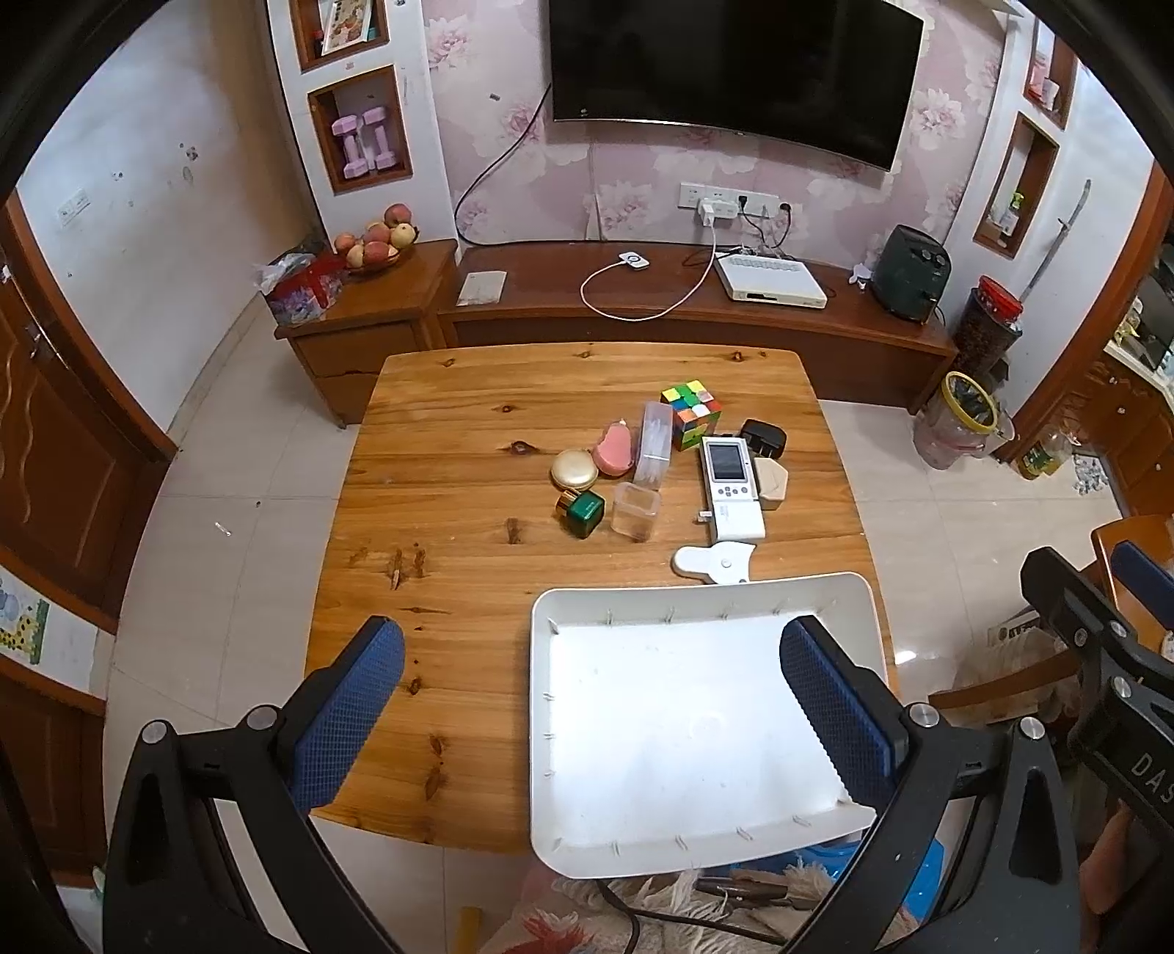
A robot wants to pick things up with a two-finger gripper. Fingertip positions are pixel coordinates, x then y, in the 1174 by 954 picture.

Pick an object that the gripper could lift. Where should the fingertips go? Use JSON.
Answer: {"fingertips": [[629, 547], [642, 482]]}

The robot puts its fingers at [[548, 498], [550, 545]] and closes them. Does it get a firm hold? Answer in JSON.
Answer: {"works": false, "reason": "slips"}

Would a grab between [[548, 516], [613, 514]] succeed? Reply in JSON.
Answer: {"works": false, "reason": "blocked"}

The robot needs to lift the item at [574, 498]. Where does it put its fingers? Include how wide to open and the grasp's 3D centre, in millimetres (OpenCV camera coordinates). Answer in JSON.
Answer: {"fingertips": [[557, 542], [599, 489]], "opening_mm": 76, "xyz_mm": [-10, 26, 474]}

